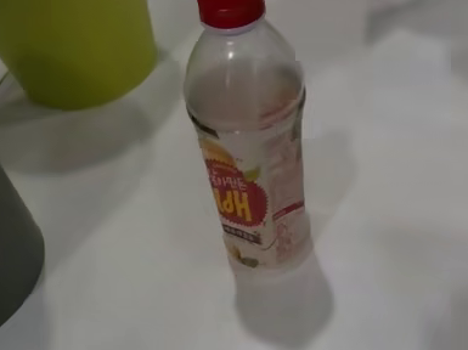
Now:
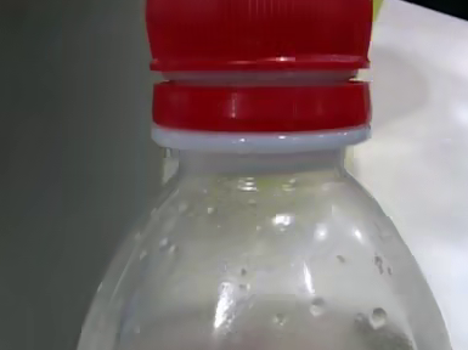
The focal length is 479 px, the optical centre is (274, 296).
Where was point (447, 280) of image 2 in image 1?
hidden
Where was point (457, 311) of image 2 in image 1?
hidden
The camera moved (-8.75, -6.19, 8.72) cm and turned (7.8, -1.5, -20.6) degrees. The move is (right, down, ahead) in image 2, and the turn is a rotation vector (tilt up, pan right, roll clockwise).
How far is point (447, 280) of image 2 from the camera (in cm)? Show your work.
Match in image 1: hidden, so can't triangulate
Depth ≈ 37.9 cm
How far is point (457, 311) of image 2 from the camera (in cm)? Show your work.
Match in image 1: hidden, so can't triangulate
Depth ≈ 36.0 cm
